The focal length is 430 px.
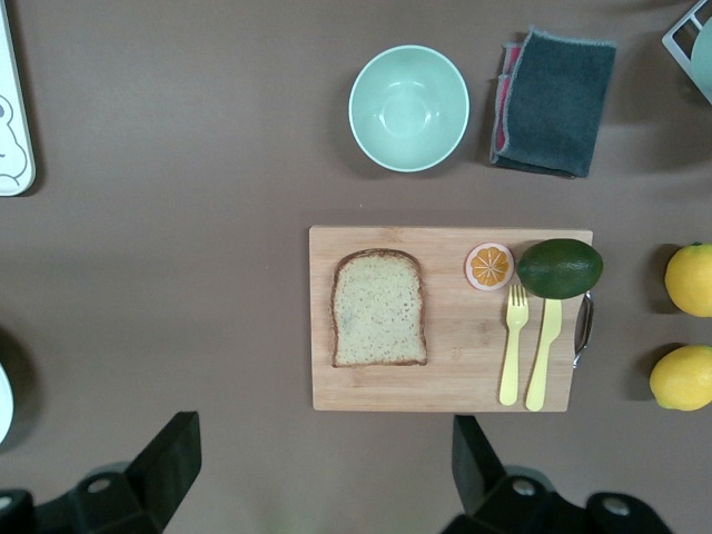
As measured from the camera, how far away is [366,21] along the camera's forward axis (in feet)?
1.505

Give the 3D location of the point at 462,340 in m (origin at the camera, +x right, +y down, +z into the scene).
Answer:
(0.128, 0.089, 0.532)

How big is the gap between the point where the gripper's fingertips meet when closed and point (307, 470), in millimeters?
484

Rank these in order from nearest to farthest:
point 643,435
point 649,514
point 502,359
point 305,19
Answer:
1. point 649,514
2. point 305,19
3. point 502,359
4. point 643,435

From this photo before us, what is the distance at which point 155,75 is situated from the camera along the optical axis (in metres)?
0.473

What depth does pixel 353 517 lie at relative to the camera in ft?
2.003

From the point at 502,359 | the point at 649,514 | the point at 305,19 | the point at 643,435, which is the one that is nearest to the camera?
the point at 649,514

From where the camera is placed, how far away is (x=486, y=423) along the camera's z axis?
57.1 cm

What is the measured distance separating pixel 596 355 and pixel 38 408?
740 mm

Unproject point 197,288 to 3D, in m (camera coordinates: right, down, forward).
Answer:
(-0.199, 0.024, 0.531)

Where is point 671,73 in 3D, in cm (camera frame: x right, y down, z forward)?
(34.3, -21.4, 46.7)

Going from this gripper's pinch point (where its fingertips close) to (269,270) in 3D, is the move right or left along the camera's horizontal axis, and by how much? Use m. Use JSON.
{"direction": "left", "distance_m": 0.098}

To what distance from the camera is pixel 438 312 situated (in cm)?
52.3

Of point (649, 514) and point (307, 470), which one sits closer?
point (649, 514)

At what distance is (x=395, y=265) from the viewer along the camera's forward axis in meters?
0.505

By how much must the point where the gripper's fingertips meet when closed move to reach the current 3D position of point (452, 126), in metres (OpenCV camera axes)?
(0.107, -0.207, 0.280)

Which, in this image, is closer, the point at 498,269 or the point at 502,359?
the point at 498,269

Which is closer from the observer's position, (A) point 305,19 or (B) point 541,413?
(A) point 305,19

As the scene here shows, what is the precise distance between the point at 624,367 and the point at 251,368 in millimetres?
481

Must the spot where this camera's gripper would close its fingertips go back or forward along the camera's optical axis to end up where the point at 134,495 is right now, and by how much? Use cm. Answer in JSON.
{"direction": "back", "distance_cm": 5.6}

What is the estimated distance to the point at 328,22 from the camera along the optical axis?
0.459 meters

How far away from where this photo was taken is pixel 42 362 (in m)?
0.556

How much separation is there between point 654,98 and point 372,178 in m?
0.326

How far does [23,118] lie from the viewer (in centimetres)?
48.1

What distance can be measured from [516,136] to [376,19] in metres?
0.195

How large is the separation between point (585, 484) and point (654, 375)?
0.610 feet

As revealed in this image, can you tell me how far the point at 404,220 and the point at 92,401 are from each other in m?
0.475
